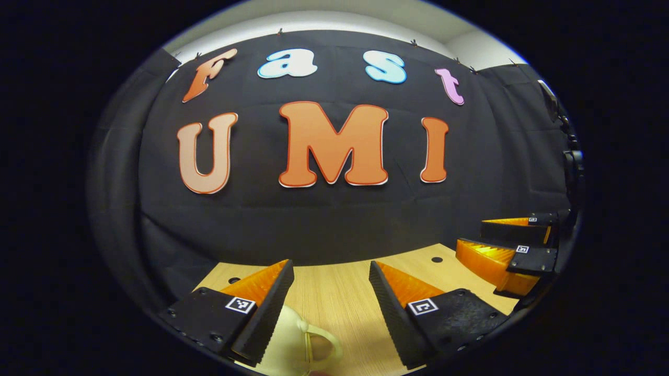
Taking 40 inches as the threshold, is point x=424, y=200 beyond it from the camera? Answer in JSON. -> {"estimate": false}
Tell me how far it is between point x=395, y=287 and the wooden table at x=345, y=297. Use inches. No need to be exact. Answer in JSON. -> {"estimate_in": 19}
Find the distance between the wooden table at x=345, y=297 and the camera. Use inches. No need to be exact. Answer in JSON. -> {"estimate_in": 17}
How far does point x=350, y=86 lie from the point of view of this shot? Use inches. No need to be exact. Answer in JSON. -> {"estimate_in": 18}
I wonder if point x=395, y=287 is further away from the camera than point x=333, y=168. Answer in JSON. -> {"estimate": false}
